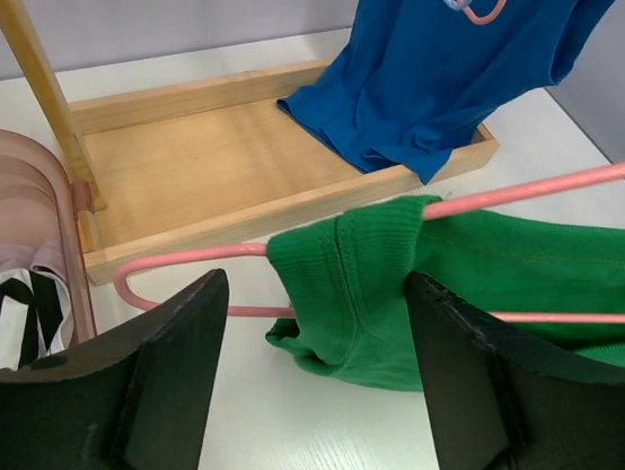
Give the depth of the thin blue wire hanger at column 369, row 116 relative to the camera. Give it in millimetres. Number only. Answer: Not in frame
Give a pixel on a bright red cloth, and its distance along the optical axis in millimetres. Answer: Not in view
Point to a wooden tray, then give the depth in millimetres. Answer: column 190, row 156, 600 mm
